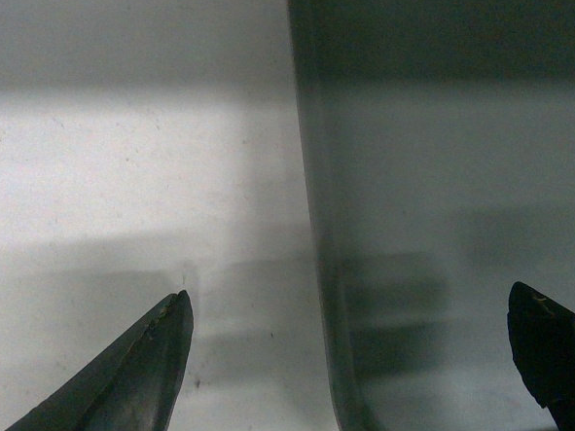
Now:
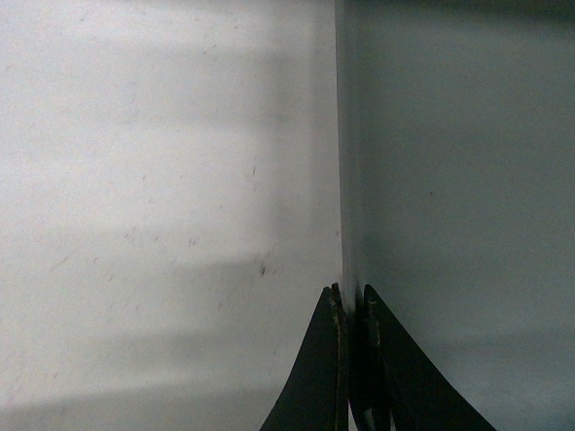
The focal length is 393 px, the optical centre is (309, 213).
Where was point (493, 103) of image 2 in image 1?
[420, 159]
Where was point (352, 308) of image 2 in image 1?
on the gripper
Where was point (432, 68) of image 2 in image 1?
[358, 131]
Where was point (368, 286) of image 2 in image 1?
on the gripper
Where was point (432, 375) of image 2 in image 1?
on the gripper
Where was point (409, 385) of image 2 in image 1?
on the gripper
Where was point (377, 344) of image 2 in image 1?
on the gripper
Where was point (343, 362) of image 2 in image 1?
on the gripper
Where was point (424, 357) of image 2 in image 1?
on the gripper
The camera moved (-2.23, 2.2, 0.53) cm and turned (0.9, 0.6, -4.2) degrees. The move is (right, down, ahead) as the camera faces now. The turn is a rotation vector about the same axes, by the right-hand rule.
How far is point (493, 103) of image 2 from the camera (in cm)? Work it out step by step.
In image 1: (420, 159)
Lens distortion: small
Without the rotation = (420, 159) rotated by (-0.9, -0.6, 4.2) degrees = (419, 173)
Disparity in x = 419 - 493 = -74 px
Pixels from centre = 419 - 309 = 110 px
Depth = (focal length * move right - pixels from centre * move ahead) / disparity = (393 * (-2.23) - 110 * 0.53) / (-74) = (-876.39 - 58.3) / (-74) = -934.69 / (-74) = 12.6 cm
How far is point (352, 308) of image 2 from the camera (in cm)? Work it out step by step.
In image 1: it moves with the camera, so can't triangulate
Estimated depth ~ 9.0 cm
